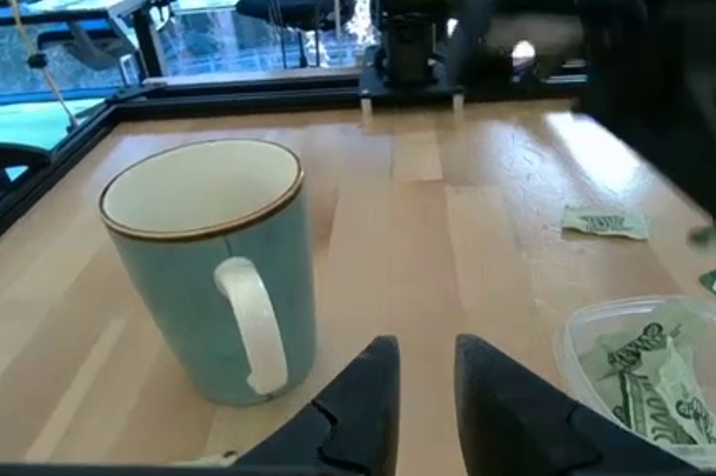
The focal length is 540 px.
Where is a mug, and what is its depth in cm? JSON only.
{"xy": [205, 205], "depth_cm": 25.8}
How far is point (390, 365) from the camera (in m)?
0.091
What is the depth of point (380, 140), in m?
0.568
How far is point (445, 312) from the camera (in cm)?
34.6
